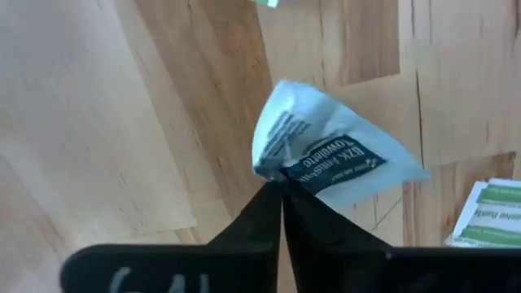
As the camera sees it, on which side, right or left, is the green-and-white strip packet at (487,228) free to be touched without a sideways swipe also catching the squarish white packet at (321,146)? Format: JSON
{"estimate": "right"}
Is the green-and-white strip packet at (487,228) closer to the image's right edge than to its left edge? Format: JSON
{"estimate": "yes"}
